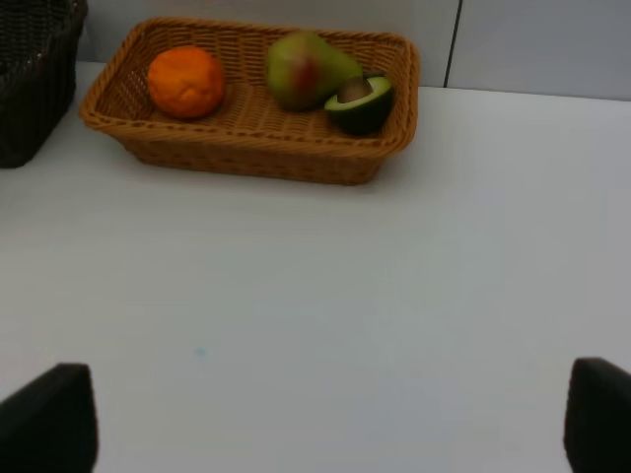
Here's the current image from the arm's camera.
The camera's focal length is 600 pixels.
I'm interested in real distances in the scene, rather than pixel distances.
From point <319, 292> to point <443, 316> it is 10 centimeters.
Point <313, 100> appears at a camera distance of 61 centimeters.
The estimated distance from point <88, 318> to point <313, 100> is 30 centimeters.
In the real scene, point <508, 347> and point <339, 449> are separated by 15 centimeters, point to point.
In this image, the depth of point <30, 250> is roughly 51 centimeters.
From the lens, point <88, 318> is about 46 centimeters away.
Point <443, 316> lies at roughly 47 centimeters from the camera.
